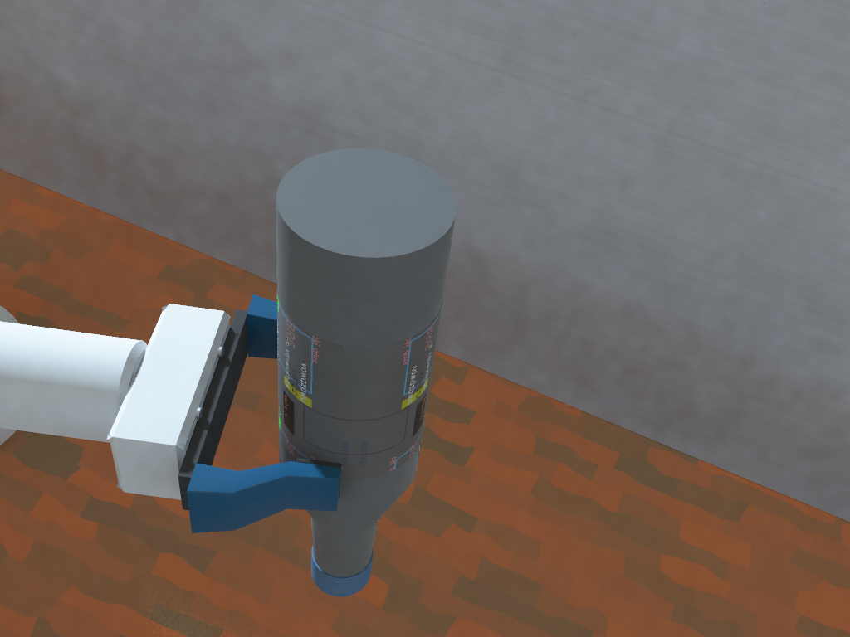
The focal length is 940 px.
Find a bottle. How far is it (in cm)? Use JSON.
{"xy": [358, 335], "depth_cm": 31.6}
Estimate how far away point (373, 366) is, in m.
0.327
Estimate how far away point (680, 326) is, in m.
0.814
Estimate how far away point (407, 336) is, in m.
0.324
